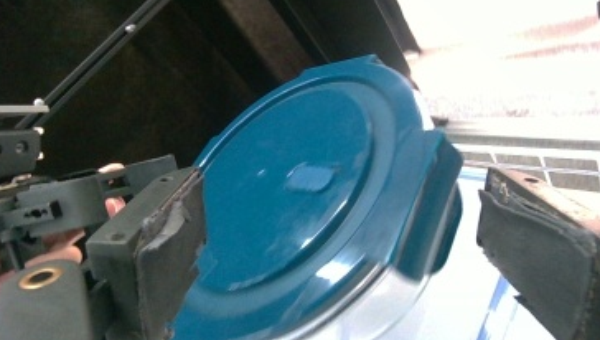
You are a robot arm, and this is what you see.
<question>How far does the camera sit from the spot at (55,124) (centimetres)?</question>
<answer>Depth: 99.7 centimetres.</answer>
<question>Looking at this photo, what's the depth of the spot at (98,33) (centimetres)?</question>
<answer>103.2 centimetres or so.</answer>
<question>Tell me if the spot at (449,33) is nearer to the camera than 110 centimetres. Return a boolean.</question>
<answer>False</answer>
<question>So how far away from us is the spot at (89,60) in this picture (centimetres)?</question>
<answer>Estimated at 96.3 centimetres.</answer>
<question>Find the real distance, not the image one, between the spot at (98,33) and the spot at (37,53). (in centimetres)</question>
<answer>About 16.1 centimetres, straight-line.</answer>
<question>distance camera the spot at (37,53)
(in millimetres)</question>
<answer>I'd estimate 960 millimetres.</answer>
